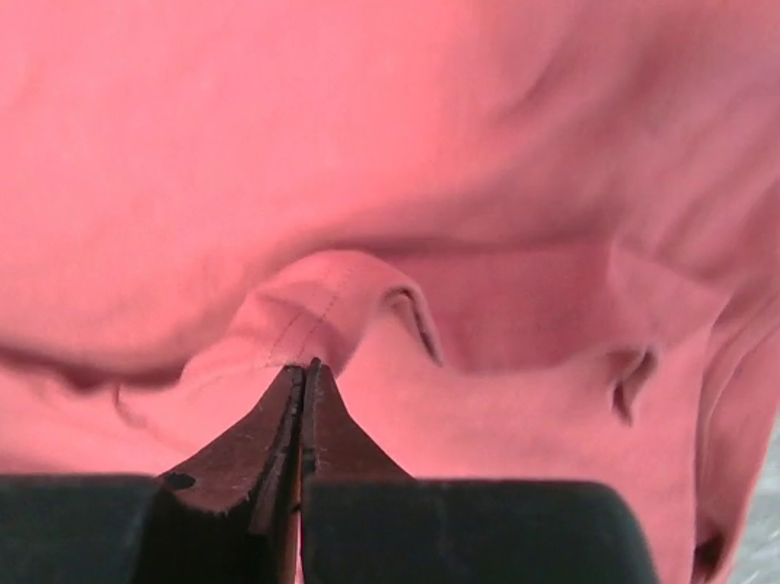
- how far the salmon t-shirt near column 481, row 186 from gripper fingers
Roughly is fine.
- approx 0.08 metres
